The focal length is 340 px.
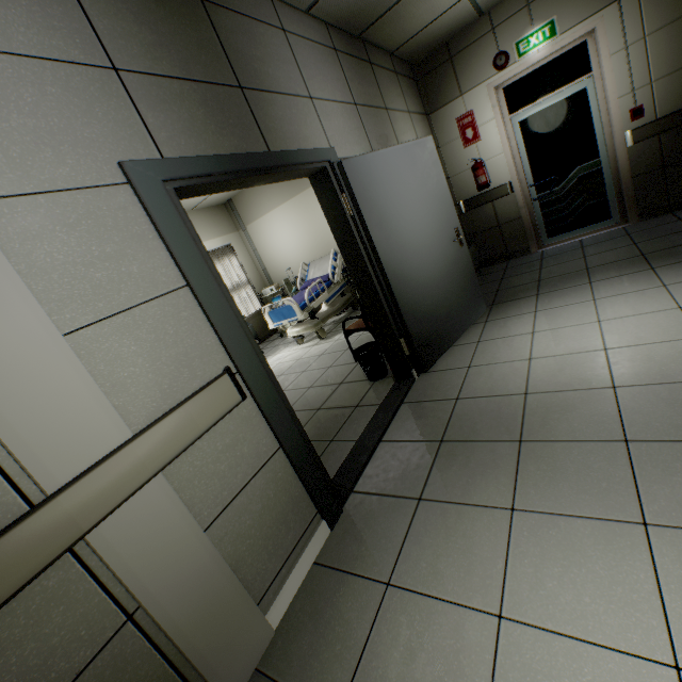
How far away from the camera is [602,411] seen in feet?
6.59

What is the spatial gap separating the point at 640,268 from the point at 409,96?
3.62m

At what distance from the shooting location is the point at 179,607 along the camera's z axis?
1.33 meters

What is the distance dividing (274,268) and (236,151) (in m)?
6.40

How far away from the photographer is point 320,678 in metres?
1.39

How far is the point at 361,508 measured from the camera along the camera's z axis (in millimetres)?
2115

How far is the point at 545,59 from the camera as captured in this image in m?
4.54

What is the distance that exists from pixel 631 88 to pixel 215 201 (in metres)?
7.24

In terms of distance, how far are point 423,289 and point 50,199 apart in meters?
2.81

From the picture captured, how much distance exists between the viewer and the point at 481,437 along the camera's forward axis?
2.24 m

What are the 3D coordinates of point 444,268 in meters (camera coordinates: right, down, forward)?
(1.10, -0.77, 3.60)

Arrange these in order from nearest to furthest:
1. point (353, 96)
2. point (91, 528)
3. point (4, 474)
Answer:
point (4, 474) < point (91, 528) < point (353, 96)

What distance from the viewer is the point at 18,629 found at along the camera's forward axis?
101 cm

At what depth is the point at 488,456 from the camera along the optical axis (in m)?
2.07

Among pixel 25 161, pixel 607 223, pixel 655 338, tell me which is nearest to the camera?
pixel 25 161

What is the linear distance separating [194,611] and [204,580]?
10 cm

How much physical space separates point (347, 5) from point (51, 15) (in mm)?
2679

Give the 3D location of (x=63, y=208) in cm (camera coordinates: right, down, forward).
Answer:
(-105, -50, 129)

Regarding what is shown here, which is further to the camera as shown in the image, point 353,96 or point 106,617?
point 353,96

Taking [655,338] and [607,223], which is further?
[607,223]

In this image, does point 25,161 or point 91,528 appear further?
point 25,161

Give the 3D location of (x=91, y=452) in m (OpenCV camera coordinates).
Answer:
(-0.88, 0.39, 1.20)

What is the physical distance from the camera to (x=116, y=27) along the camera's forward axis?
5.17 ft
